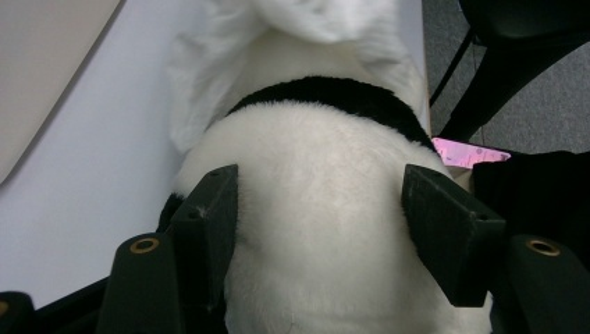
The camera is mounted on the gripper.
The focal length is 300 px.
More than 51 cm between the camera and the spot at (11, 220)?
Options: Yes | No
No
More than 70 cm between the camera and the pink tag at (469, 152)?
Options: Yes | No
No
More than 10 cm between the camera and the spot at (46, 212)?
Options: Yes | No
Yes
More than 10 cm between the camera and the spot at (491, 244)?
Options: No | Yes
No
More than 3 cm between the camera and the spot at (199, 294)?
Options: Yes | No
Yes
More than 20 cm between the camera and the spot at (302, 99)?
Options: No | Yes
No
